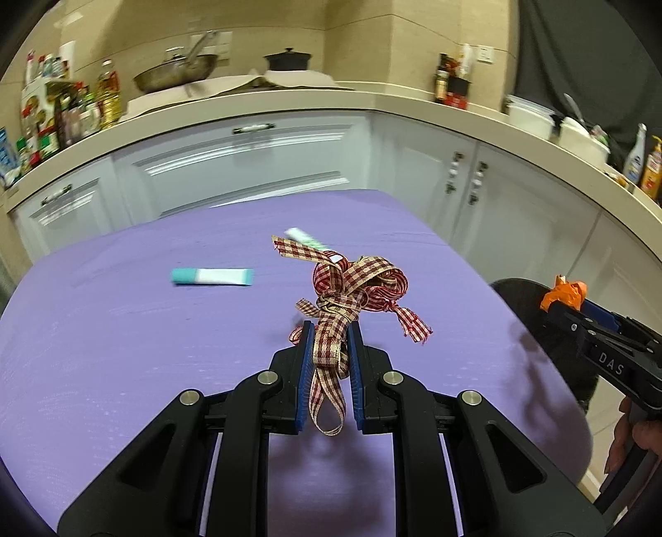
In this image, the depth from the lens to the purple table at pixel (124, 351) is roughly 0.169 meters.
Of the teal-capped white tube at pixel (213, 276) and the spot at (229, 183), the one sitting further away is the spot at (229, 183).
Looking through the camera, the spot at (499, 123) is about 0.410 meters away.
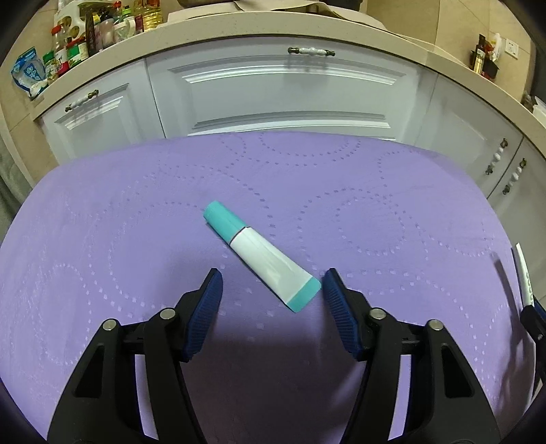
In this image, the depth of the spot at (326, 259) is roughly 0.132 meters.
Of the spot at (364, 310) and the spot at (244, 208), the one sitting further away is the spot at (244, 208).
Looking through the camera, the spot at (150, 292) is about 0.114 meters away.
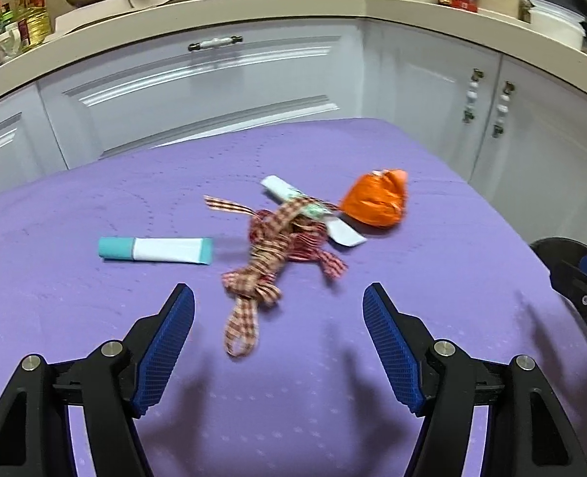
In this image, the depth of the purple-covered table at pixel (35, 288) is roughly 0.177 meters.
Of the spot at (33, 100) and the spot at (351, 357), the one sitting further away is the spot at (33, 100).
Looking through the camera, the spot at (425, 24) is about 0.484 meters away.
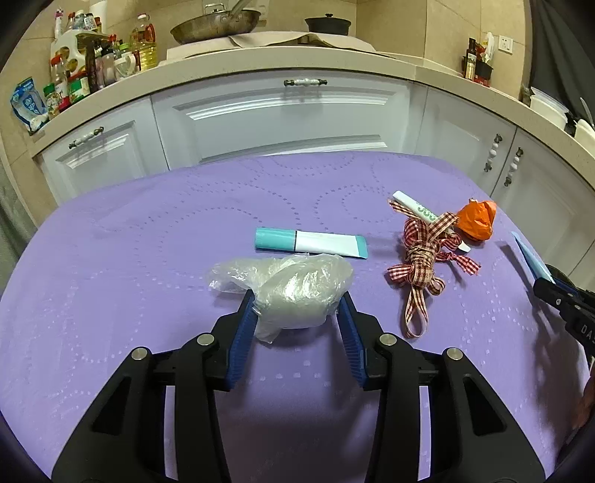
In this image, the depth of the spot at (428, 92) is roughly 0.561 meters.
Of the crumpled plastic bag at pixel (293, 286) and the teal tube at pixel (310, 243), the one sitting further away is the teal tube.
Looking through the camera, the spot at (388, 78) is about 0.563 meters away.
